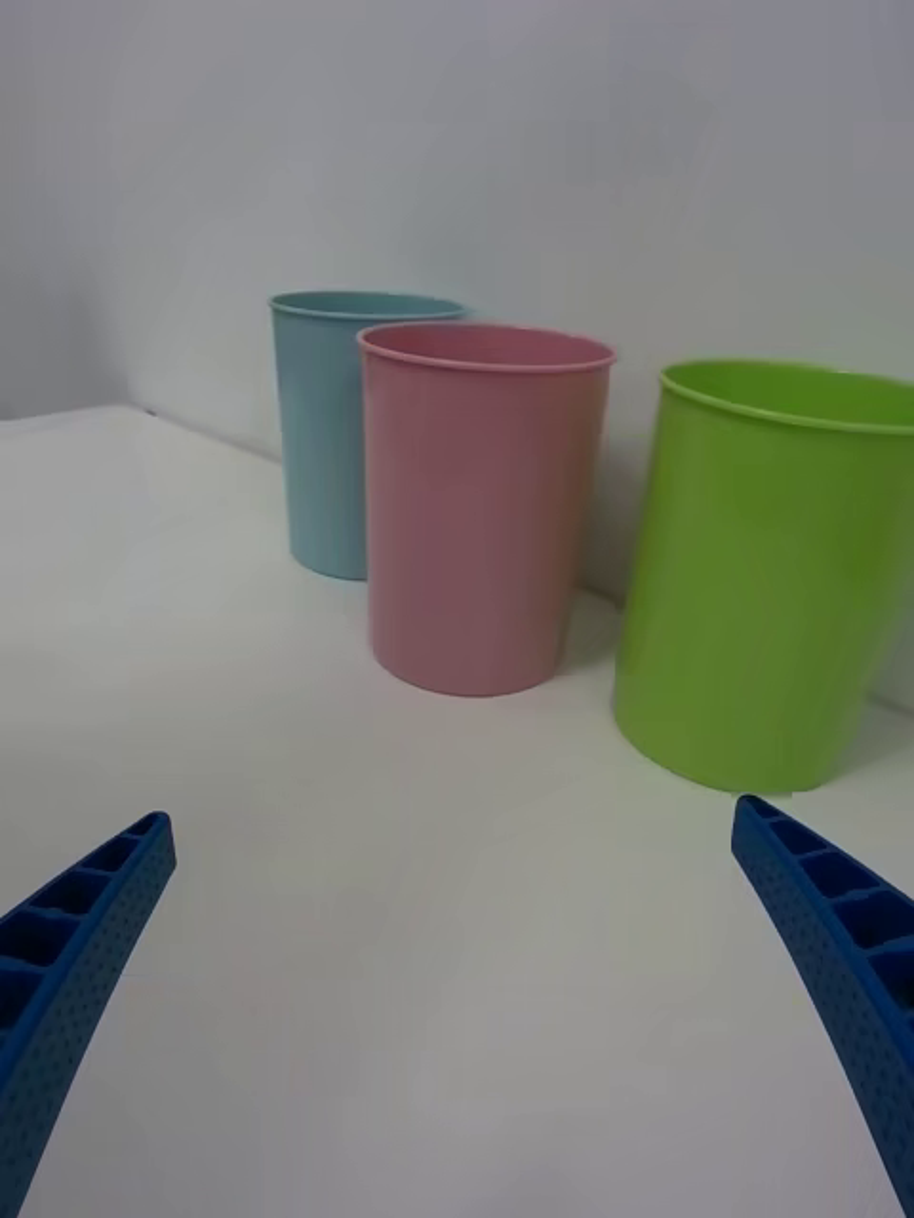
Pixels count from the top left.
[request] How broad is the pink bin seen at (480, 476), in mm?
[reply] 142 millimetres.
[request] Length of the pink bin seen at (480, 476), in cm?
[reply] 26.7 centimetres.
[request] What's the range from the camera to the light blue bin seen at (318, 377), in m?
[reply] 0.577 metres.
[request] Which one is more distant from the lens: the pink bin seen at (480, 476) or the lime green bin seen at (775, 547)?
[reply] The pink bin.
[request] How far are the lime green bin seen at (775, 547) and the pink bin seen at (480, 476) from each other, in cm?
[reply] 16.4 centimetres.
